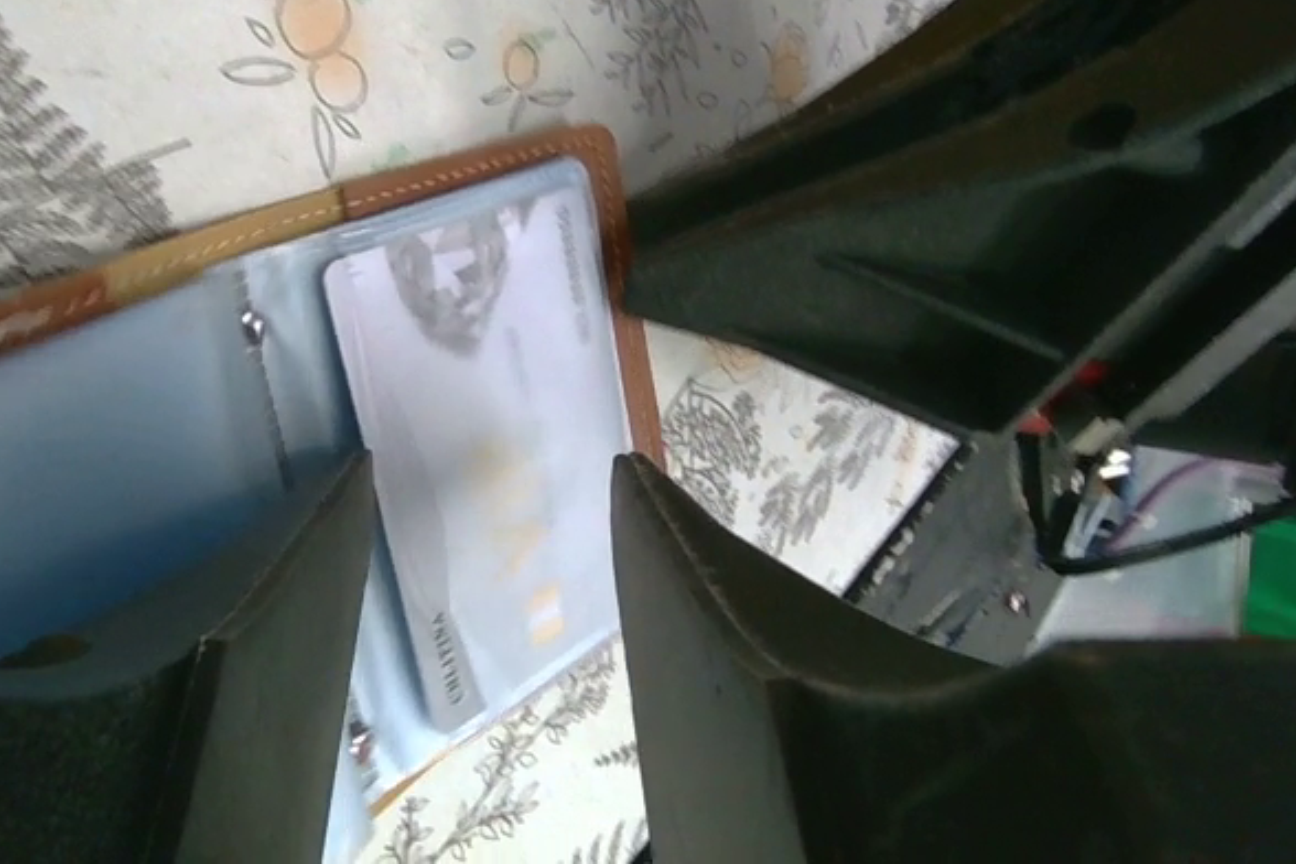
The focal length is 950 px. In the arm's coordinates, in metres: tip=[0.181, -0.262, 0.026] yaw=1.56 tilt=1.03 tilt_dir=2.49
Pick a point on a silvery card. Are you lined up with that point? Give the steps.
Silvery card: at (472, 322)
Where the gripper would land if it went straight down: (450, 454)
Error right in the picture ≈ 0.005 m
Error up in the picture ≈ 0.022 m
Picture right, in the arm's axes = (cos(yaw), sin(yaw)) = (cos(1.56), sin(1.56)) = (0.011, 1.000)
Picture up, in the arm's axes = (-sin(yaw), cos(yaw)) = (-1.000, 0.011)
Move = error right * picture right + error up * picture up = 0.005 * (0.011, 1.000) + 0.022 * (-1.000, 0.011) = (-0.022, 0.005) m
New position = tip + move = (0.181, -0.262) + (-0.022, 0.005) = (0.159, -0.257) m
Distance to move = sqrt((-0.022)^2 + 0.005^2) = 0.023 m
Lined up (within 0.02 m)? 0.023 >= 0.02, so no
